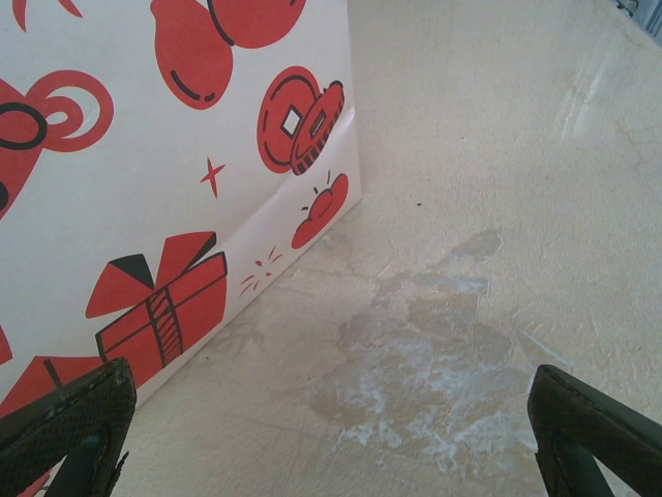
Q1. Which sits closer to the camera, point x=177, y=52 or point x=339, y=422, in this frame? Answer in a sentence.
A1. Point x=177, y=52 and point x=339, y=422 differ in depth, and the closer of them is point x=177, y=52.

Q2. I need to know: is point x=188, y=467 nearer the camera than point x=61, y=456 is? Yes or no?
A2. No.

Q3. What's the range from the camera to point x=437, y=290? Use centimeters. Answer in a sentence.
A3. The image puts point x=437, y=290 at a depth of 17.9 centimetres.

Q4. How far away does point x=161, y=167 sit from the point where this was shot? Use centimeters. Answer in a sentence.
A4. The camera depth at point x=161, y=167 is 11.1 centimetres.

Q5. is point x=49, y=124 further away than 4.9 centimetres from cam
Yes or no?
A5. Yes.

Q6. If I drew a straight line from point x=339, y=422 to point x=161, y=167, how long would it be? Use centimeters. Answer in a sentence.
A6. The segment joining point x=339, y=422 and point x=161, y=167 has a length of 10.6 centimetres.

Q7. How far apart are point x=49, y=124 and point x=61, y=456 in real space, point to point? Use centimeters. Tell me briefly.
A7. Straight-line distance, point x=49, y=124 to point x=61, y=456: 6.5 centimetres.

